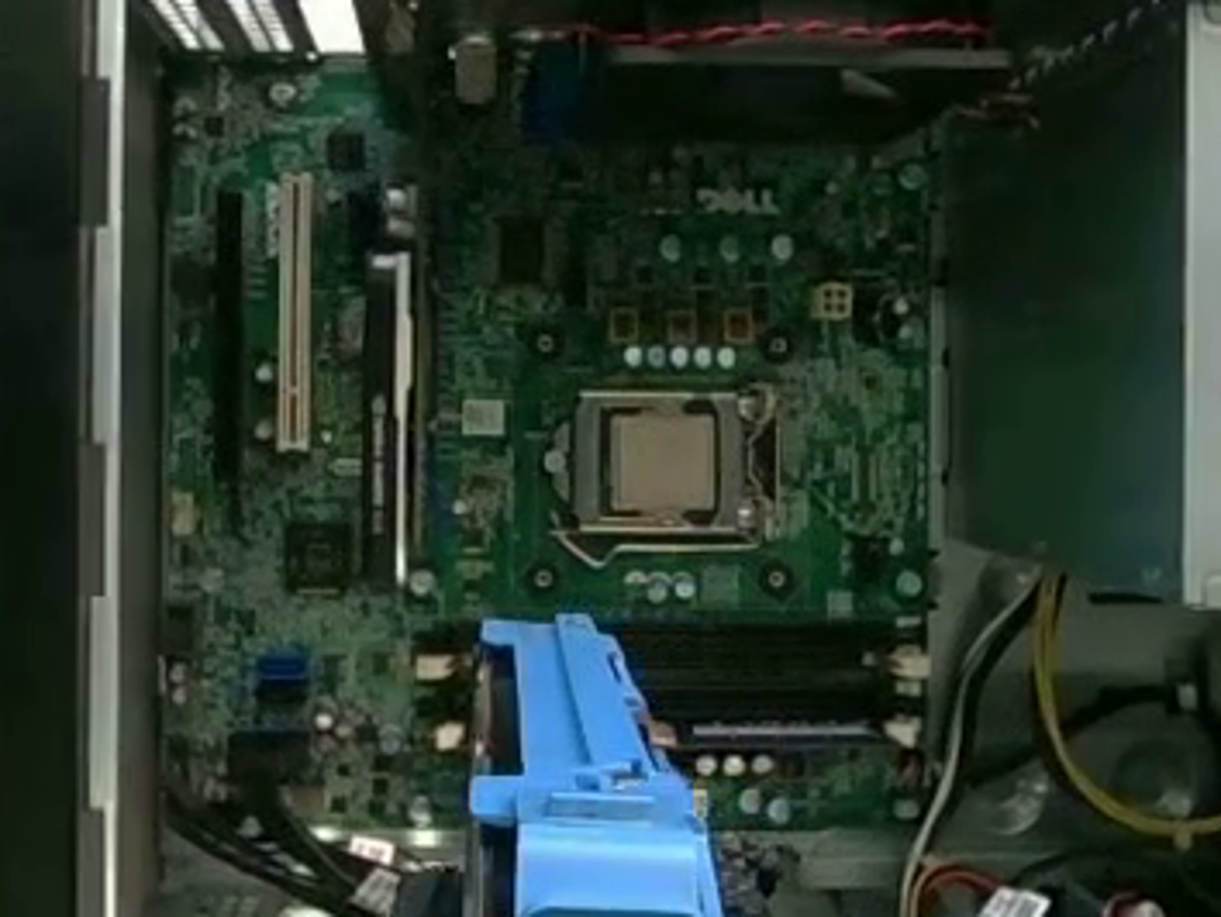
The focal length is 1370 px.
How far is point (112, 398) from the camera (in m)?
0.281
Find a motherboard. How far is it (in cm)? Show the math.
Location: (505, 374)
Edges: (166, 443), (929, 454)
Size in the image = sqrt((929 - 166)^2 + (454 - 443)^2) = 763 px
Real size: about 24.4 cm
Depth = focal length * real size / size in the image = 1370 * 24.4 / 763 = 43.8 cm
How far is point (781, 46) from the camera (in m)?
0.295
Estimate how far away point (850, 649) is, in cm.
43.4
